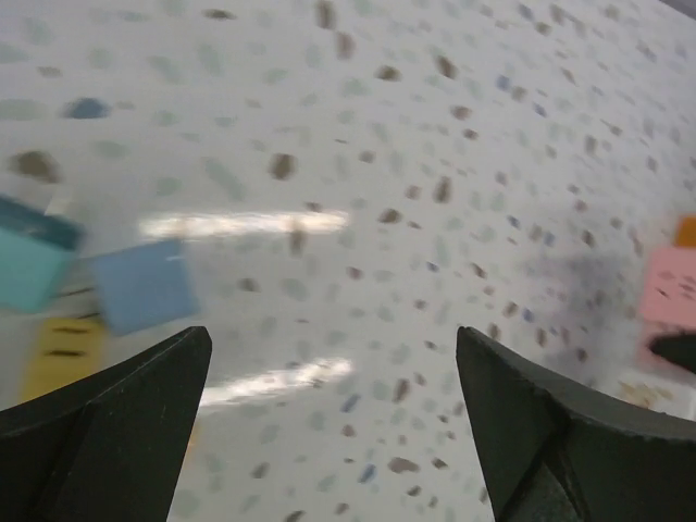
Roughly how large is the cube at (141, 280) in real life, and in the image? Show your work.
Actual size ≈ 4.0 cm
Edges: (133, 248), (154, 326)
Size in pixels = sqrt((154 - 133)^2 + (326 - 248)^2) = 81 px
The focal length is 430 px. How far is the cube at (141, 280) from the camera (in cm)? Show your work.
Distance = focal length * actual size / size in pixels = 430 * 4.0 / 81 = 21.2 cm
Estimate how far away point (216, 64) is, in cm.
25.1
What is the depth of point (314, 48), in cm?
28.4
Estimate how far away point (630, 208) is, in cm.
50.9
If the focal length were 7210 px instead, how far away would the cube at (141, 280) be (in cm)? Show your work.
Distance = focal length * actual size / size in pixels = 7210 * 4.0 / 81 = 356.0 cm
